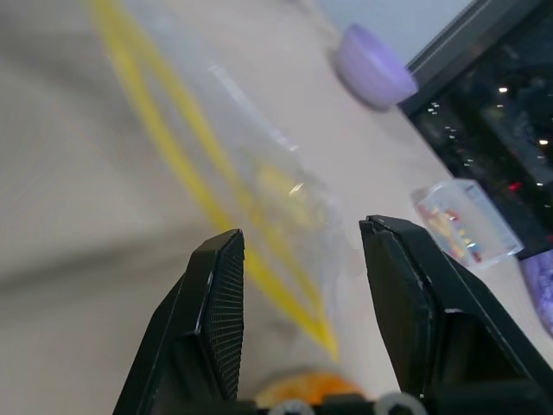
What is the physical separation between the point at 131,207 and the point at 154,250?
0.082 ft

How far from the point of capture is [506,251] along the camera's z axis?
1.376ft

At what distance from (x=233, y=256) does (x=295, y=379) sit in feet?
0.377

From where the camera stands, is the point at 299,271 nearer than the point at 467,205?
Yes

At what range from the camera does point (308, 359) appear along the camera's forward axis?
0.607ft

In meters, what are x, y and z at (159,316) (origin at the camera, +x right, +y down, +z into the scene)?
(-0.023, 0.021, 0.067)

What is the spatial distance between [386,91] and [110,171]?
36.5 cm

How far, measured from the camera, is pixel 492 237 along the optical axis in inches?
16.47

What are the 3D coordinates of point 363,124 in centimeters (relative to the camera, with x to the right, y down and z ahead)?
(11.2, -10.4, 43.1)

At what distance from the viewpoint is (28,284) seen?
0.126 metres

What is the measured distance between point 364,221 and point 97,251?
0.117 metres

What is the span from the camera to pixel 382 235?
0.263 ft

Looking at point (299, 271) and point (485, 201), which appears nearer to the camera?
point (299, 271)

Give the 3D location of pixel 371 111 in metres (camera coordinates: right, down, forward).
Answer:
(0.135, -0.132, 0.472)

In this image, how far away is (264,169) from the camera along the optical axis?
0.254 m

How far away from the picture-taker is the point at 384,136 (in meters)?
0.453

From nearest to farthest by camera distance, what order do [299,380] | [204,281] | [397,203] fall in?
1. [204,281]
2. [299,380]
3. [397,203]

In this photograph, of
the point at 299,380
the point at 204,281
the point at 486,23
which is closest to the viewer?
the point at 204,281

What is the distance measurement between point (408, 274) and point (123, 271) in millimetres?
127

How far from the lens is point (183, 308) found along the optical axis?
6.7 centimetres

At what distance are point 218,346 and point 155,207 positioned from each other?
126mm

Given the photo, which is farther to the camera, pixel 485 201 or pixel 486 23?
pixel 486 23

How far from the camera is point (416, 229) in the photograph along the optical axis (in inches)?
3.12
